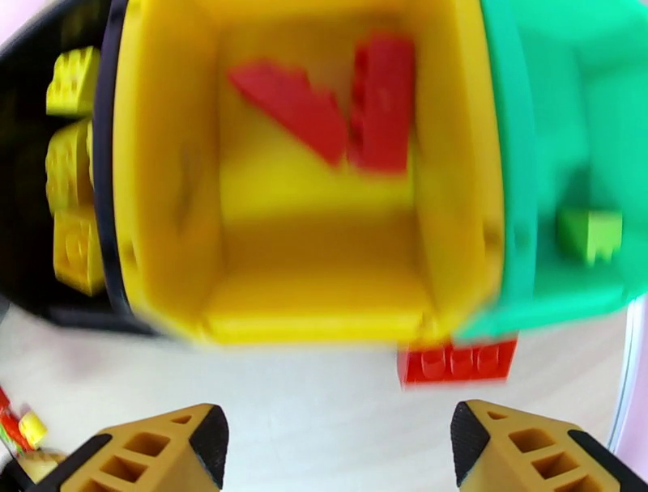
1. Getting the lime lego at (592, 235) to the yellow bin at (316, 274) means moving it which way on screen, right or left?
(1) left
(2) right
(1)
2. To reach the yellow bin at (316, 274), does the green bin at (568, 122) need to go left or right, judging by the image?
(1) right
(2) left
(2)
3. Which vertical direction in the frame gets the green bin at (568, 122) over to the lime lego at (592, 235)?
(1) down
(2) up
(1)
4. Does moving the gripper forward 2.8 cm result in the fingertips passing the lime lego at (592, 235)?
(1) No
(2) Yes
(1)
